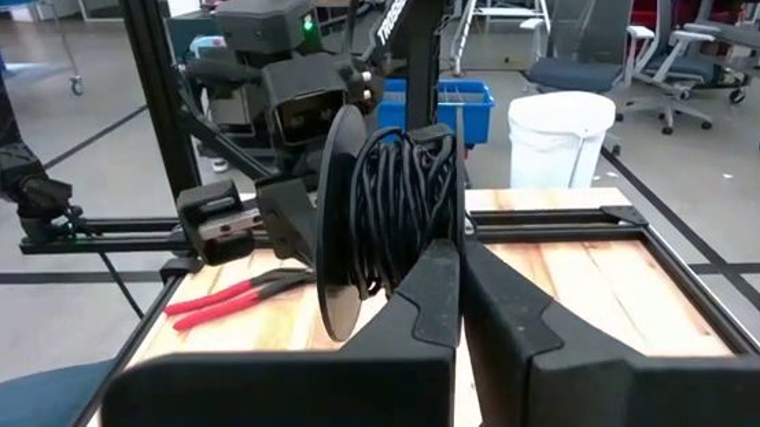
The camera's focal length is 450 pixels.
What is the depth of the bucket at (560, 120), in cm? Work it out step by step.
Real size ≈ 38.1 cm
Edge pixels: (511, 140), (602, 140)
Size in pixels = 602 - 511 = 91 px
Depth = focal length * real size / size in pixels = 450 * 38.1 / 91 = 188.4 cm
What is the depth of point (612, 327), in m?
0.565
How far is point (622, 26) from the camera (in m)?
2.727
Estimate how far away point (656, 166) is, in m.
2.788
